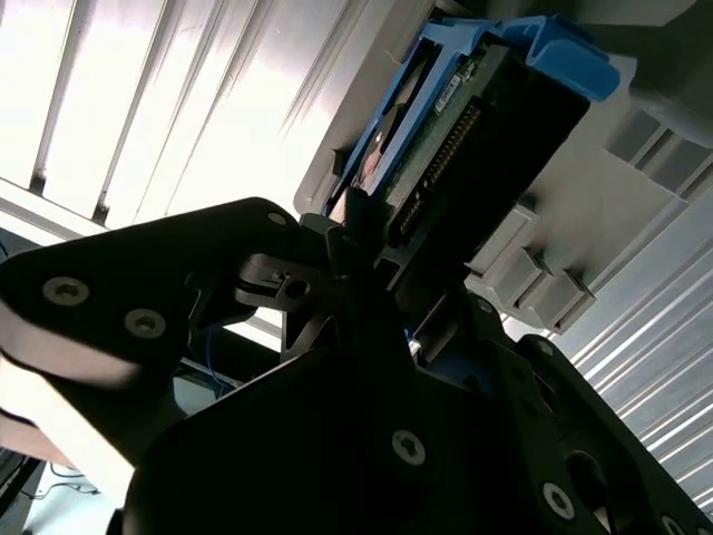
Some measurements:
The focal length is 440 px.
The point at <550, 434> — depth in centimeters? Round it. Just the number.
8

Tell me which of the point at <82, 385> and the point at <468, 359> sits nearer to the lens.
point at <82, 385>

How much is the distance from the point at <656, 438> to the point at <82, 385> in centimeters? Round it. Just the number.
48

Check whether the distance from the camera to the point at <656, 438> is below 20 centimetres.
nope

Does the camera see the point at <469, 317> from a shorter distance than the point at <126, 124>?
yep

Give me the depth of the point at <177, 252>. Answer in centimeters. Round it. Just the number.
9

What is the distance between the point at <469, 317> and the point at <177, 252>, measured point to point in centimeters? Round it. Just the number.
7

